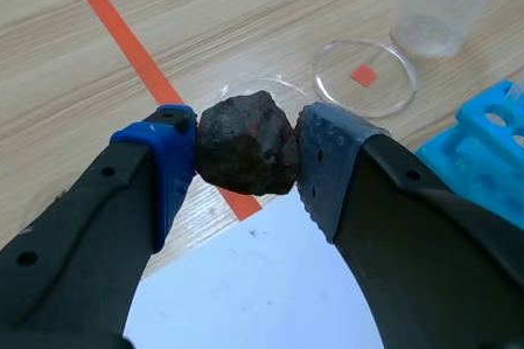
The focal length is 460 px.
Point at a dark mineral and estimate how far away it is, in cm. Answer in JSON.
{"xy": [246, 146], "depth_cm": 13.0}
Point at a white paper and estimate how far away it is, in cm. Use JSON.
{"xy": [260, 313], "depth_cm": 30.1}
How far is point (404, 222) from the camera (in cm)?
9.6
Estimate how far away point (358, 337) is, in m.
0.290
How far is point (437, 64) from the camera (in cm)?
42.5
